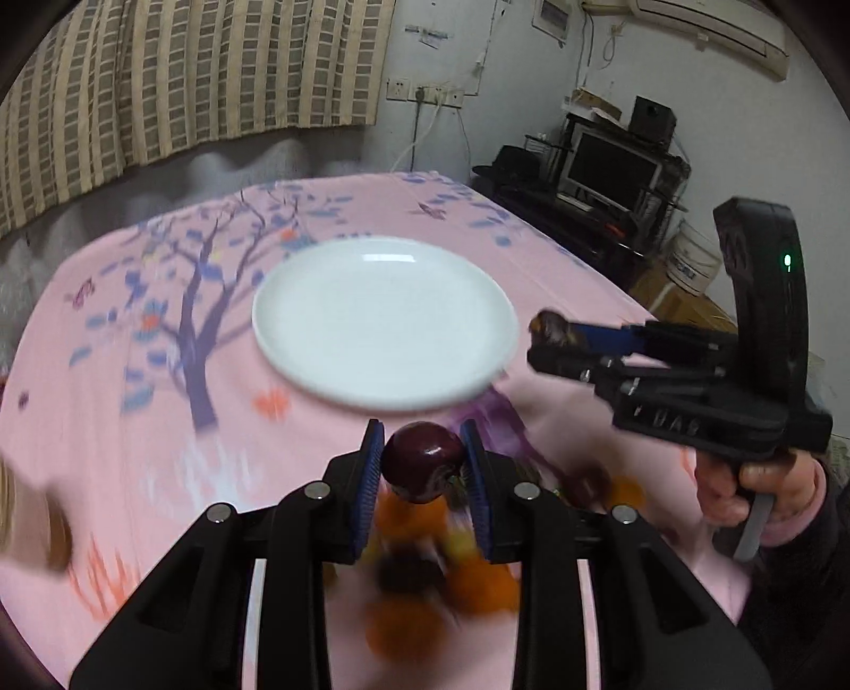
Once the picture is rotated 180 degrees, which would have the smaller top-origin y pixel value, the monitor at x=611, y=165 or the glossy dark-red round fruit at x=423, y=460? The glossy dark-red round fruit
If the glossy dark-red round fruit at x=423, y=460's image x-coordinate (increasing rightward) were mistakenly reported using the monitor at x=611, y=165's, would the value be too small or too large? Too large
Someone told to hand over the right one of the monitor at x=611, y=165 and the glossy dark-red round fruit at x=423, y=460, as seen in this photo, gives the monitor at x=611, y=165. Was that wrong? No
If a depth cutoff kept only the closer of the glossy dark-red round fruit at x=423, y=460 and the monitor at x=611, y=165, would the glossy dark-red round fruit at x=423, y=460 be kept? Yes
Would it be a mistake to say the glossy dark-red round fruit at x=423, y=460 is farther from the camera than the monitor at x=611, y=165? Yes
